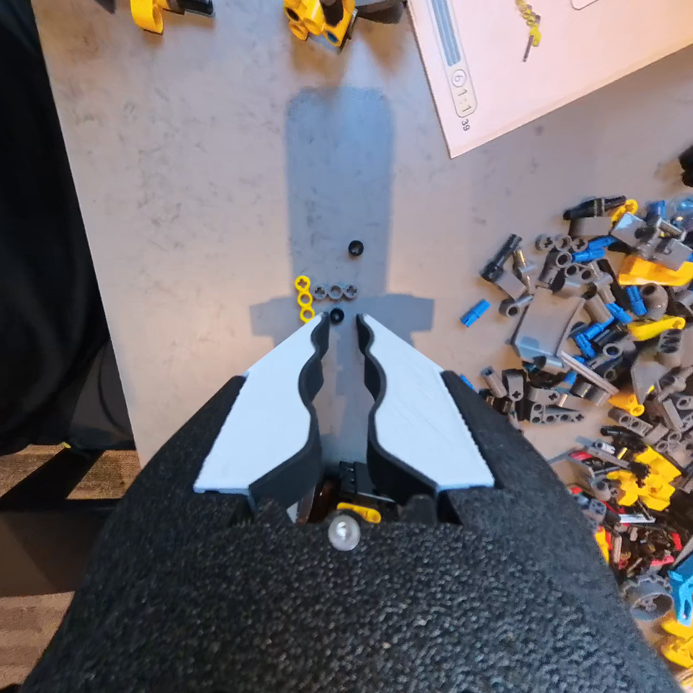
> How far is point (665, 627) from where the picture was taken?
21.1 cm.
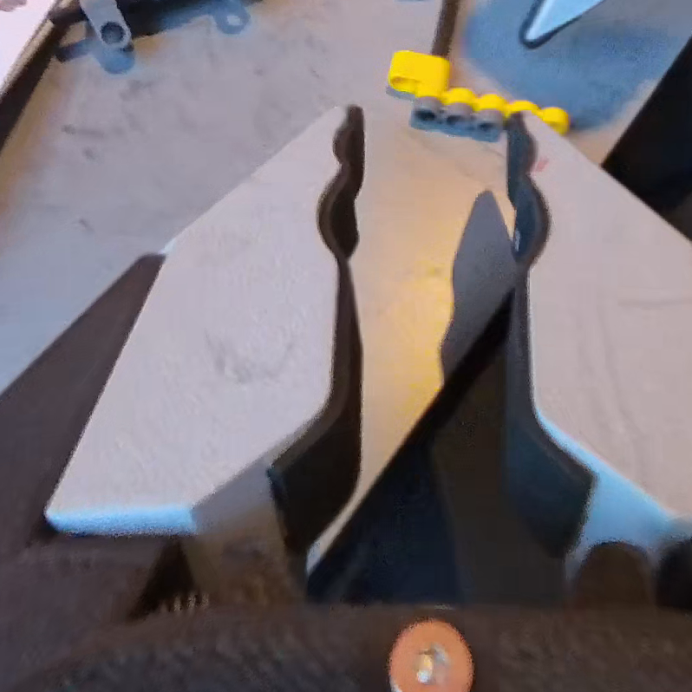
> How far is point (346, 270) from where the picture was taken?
9.8 cm.
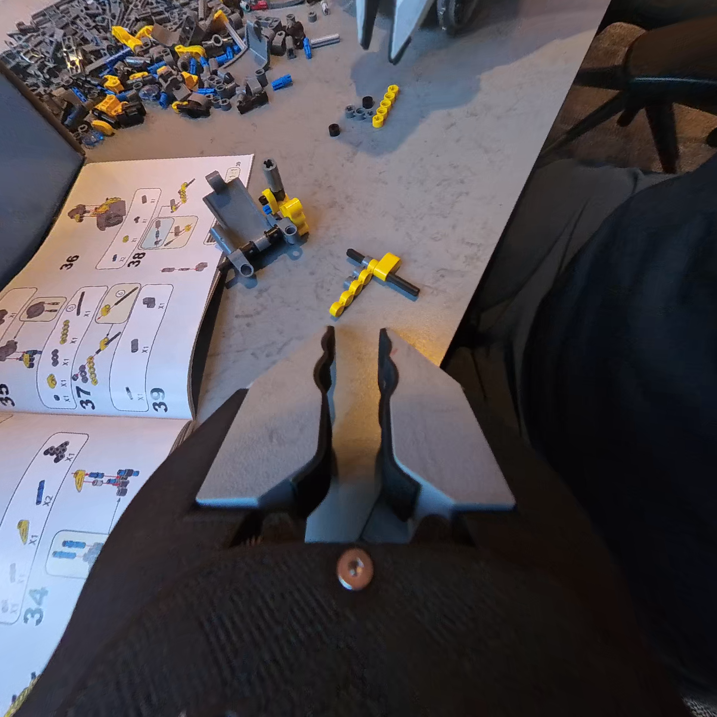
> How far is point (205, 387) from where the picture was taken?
15.4 cm.
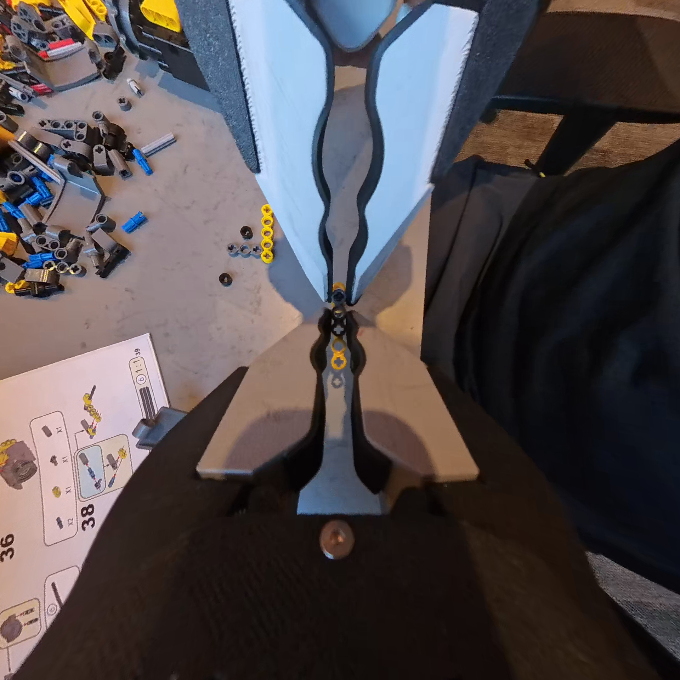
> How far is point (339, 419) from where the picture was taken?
17.9 cm.
